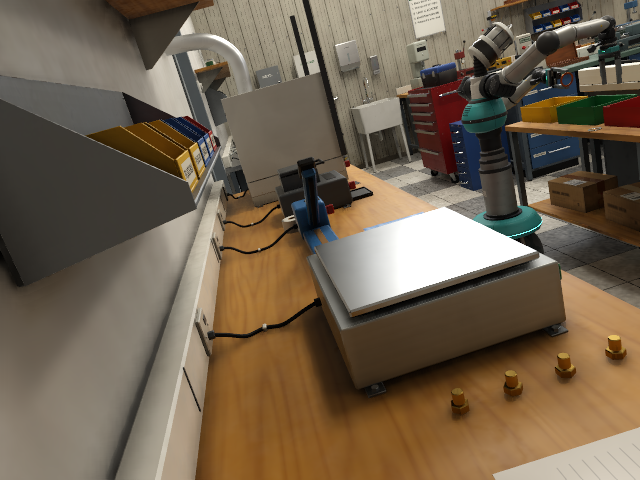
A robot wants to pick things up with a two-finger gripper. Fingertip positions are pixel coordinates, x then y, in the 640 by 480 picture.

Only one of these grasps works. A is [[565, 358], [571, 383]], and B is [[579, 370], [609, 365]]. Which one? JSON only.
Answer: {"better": "A", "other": "misses"}

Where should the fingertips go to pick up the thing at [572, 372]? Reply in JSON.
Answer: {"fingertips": [[542, 366], [587, 375]]}

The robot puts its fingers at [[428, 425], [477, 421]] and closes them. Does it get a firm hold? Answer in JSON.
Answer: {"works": false, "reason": "misses"}

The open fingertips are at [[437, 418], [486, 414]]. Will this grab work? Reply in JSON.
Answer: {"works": false, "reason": "misses"}

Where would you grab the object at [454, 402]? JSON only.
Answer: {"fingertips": [[438, 402], [481, 411]]}

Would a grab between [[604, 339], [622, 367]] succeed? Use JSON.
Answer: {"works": true}

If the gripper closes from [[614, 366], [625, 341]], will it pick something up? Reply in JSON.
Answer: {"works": true}

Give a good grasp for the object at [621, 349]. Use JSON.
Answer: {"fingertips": [[595, 361], [637, 343]]}

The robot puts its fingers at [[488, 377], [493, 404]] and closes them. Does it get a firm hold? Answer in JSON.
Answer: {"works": false, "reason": "misses"}

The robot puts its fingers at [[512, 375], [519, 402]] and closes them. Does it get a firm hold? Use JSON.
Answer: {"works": true}

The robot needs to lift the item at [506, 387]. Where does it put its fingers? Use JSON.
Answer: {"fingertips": [[494, 397], [531, 378]]}

